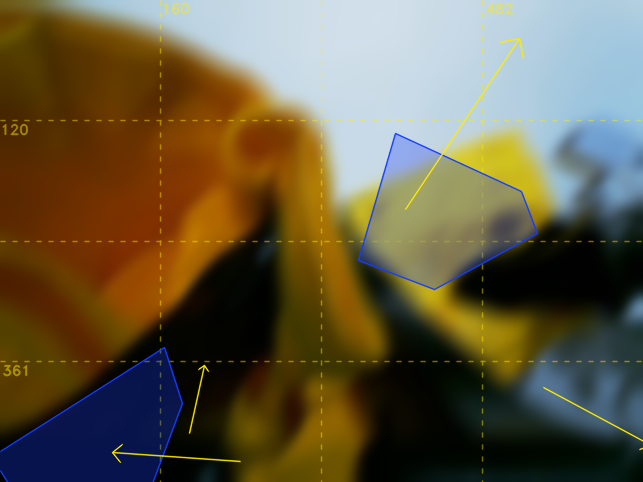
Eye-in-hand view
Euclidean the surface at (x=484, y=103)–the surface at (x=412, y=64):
3.3 inches.
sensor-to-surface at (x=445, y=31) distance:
16.2 inches.
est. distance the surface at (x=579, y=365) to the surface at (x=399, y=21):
14.5 inches.
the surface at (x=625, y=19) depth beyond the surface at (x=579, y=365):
10.7 inches.
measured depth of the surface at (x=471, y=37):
16.6 inches.
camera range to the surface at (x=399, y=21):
15.5 inches.
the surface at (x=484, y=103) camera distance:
14.8 inches.
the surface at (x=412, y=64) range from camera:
14.5 inches.
